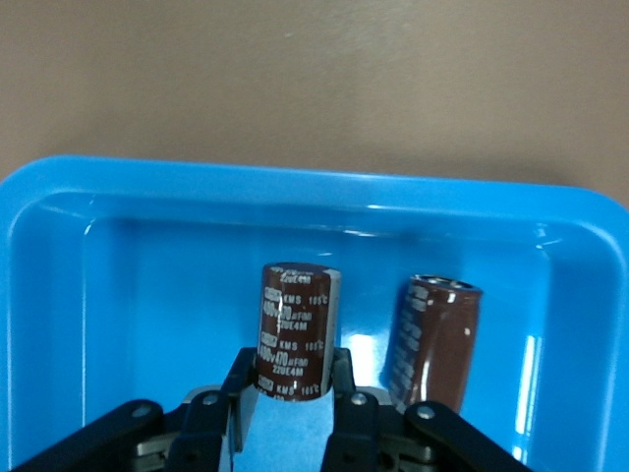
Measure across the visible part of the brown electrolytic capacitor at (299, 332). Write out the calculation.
Actual size ~ 2.8 cm
Opposite edges: (260, 329), (335, 335)
Apparent size = sqrt((335 - 260)**2 + (335 - 329)**2) = 75 px
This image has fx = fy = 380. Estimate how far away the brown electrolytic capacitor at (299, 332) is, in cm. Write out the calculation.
Depth = focal length * actual size / apparent size = 380 * 2.8 / 75 = 14.2 cm
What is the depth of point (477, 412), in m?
0.179
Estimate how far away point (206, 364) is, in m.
0.177
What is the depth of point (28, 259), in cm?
15.2
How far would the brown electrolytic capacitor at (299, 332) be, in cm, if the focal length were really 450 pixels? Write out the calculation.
Depth = focal length * actual size / apparent size = 450 * 2.8 / 75 = 16.8 cm
